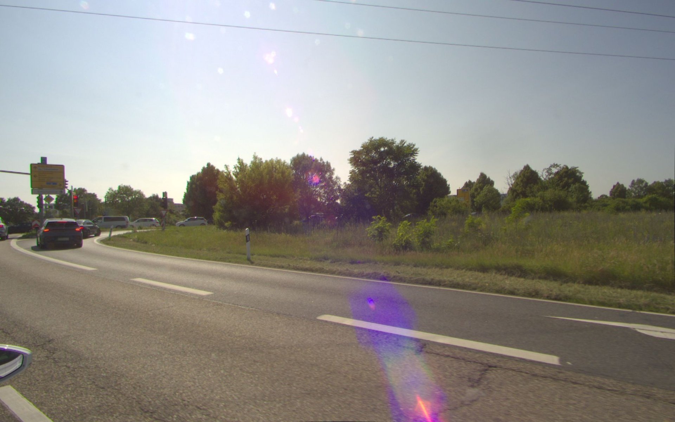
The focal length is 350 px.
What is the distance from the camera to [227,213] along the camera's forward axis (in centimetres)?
3239

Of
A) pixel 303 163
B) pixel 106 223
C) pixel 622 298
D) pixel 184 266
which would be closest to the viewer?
pixel 622 298

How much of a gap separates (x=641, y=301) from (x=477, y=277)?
309 cm

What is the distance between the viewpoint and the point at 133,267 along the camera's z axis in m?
10.7

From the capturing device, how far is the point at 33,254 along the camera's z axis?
47.3 feet

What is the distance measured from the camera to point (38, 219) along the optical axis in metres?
28.9

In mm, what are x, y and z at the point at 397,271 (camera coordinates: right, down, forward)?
(1621, 1418, 9472)

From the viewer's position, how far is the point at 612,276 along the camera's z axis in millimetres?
8088

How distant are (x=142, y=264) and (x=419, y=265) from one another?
8834 mm

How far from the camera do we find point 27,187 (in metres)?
31.9

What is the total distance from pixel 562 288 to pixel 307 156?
117 ft

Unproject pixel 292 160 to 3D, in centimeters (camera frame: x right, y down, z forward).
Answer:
(-525, -629, 3986)

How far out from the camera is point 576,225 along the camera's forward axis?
72.7 feet

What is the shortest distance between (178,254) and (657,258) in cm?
1564

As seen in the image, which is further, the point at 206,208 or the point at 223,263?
the point at 206,208

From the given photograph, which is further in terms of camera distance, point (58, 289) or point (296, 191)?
point (296, 191)

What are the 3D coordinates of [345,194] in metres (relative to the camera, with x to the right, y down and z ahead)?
(0.82, -2.38, 36.72)

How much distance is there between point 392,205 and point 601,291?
110ft

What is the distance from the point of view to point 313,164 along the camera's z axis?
39525 mm

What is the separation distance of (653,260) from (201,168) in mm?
61246

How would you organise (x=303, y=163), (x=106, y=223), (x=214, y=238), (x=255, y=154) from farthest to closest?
(x=106, y=223) → (x=303, y=163) → (x=255, y=154) → (x=214, y=238)

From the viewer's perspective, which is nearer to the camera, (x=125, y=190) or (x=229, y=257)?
(x=229, y=257)

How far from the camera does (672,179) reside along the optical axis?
69.4 meters
